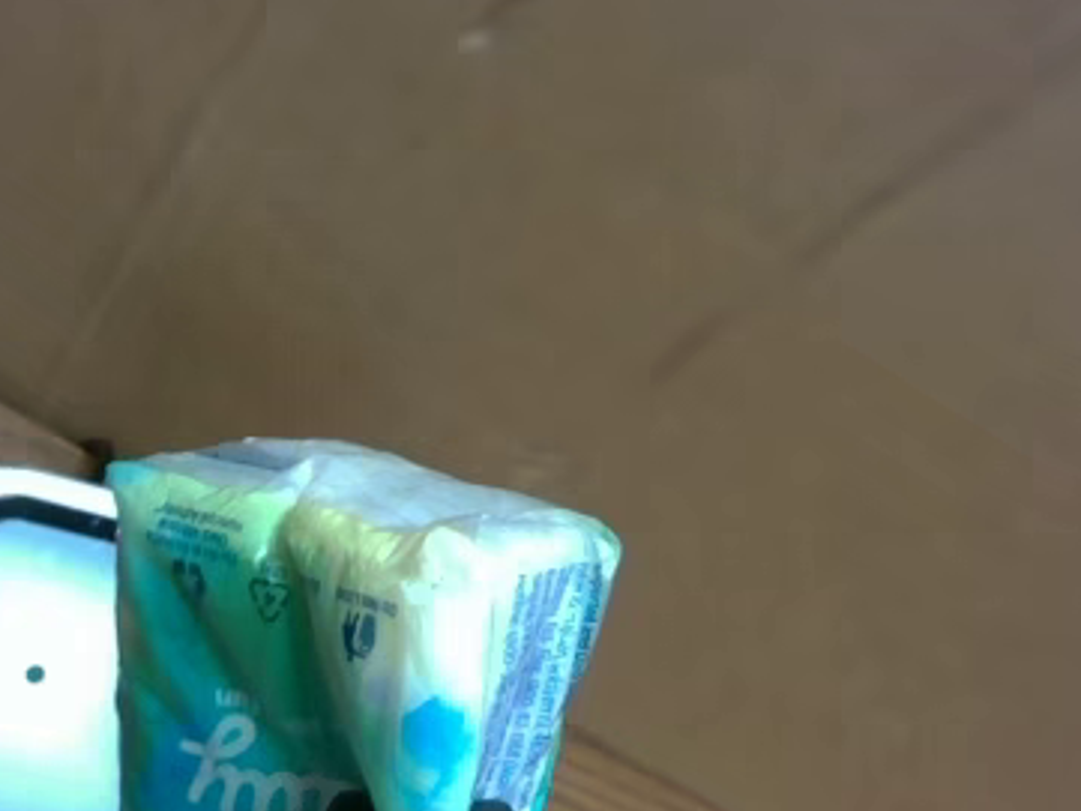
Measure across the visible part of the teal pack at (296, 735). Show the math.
Real size ≈ 4.8 cm
Endpoints: (121, 739), (561, 729)
Apparent size = √((561 − 121)² + (739 − 729)²) = 440 px
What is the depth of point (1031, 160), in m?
0.211
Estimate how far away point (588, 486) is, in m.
0.323
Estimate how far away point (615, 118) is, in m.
0.228
